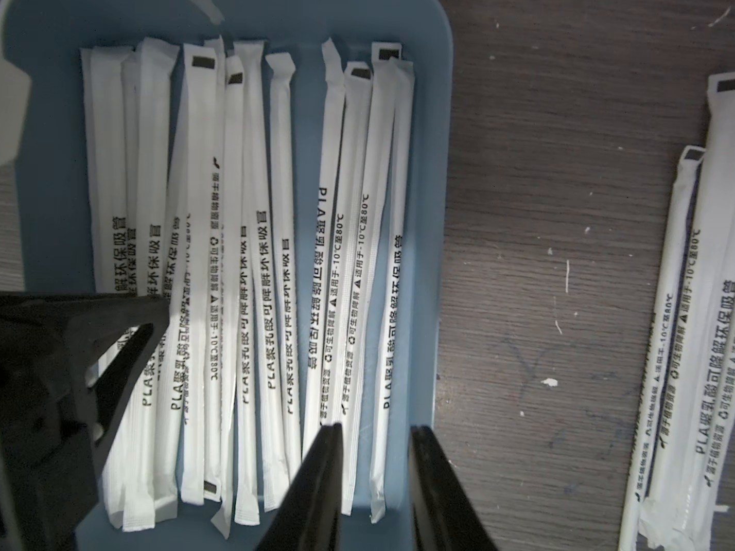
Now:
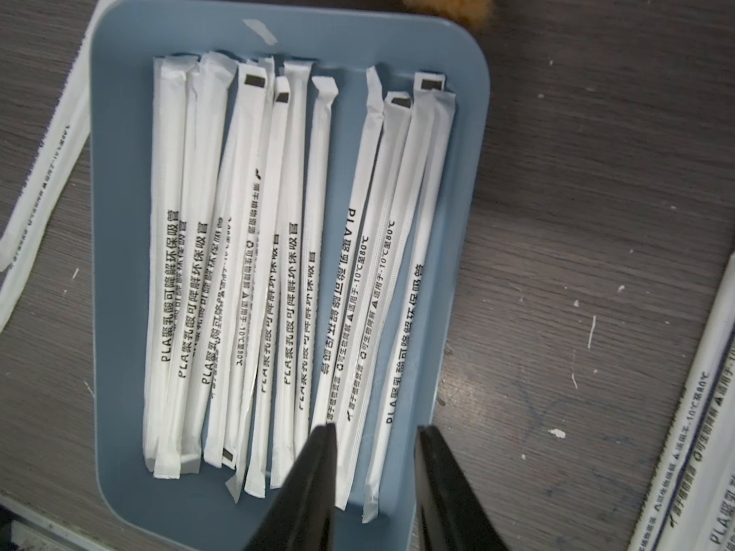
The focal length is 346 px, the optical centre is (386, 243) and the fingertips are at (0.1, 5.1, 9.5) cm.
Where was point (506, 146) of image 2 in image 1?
[466, 108]
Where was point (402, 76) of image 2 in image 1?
[356, 49]
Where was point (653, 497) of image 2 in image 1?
[643, 424]
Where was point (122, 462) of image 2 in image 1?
[81, 521]
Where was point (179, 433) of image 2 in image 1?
[149, 472]
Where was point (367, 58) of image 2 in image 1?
[321, 31]
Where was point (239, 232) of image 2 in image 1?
[200, 229]
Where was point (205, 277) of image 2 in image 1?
[164, 286]
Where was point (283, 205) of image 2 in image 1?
[248, 193]
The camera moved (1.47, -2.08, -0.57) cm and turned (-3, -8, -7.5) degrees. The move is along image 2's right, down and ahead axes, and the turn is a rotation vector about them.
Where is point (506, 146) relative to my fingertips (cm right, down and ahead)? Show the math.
In image 1: (466, 108)
Lens distortion: small, but non-square pixels can throw off triangulation
Depth ≈ 17.2 cm
Right of the camera ≈ 6.0 cm
Down from the camera ≈ -4.5 cm
Offset = (right, down, depth) - fingertips = (6.0, -4.5, 17.2) - (0.1, 5.1, 9.5) = (5.9, -9.6, 7.7) cm
Between the fingers? no
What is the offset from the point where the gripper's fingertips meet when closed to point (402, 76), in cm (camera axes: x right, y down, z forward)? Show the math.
In image 1: (356, 49)
Lens distortion: small
Without the rotation = (356, 49) rotated by (3, 8, 7.5) degrees = (432, 25)
Shift in y = 25 - 76 = -51 px
Pixels from centre = 25 - 243 = -218 px
Depth = (focal length * move down - pixels from centre * move ahead) / shift = (346 * (-2.08) - (-218) * (-0.57)) / (-51) = (-719.68 - 124.26) / (-51) = -843.94 / (-51) = 16.5 cm
Right of the camera ≈ 0.8 cm
Down from the camera ≈ -7.4 cm
Offset = (right, down, depth) - fingertips = (0.8, -7.4, 16.5) - (0.1, 5.1, 9.5) = (0.7, -12.5, 7.0) cm
Between the fingers? no
